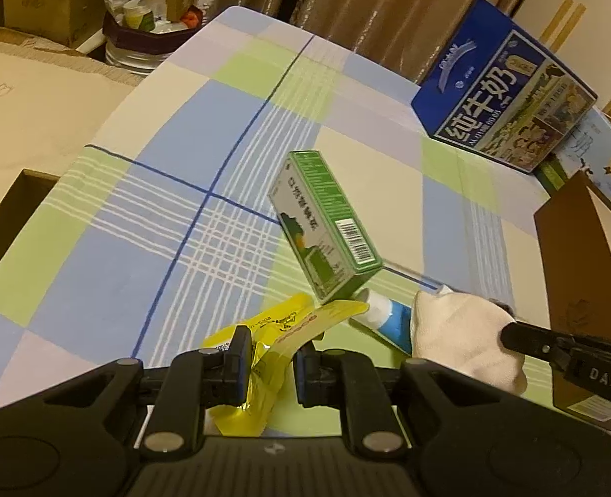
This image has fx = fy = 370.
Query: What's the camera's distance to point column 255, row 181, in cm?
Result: 35
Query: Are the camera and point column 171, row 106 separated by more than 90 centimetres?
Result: no
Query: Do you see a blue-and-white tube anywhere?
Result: yes
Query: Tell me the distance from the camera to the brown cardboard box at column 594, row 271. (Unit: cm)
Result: 37
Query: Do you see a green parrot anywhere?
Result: no
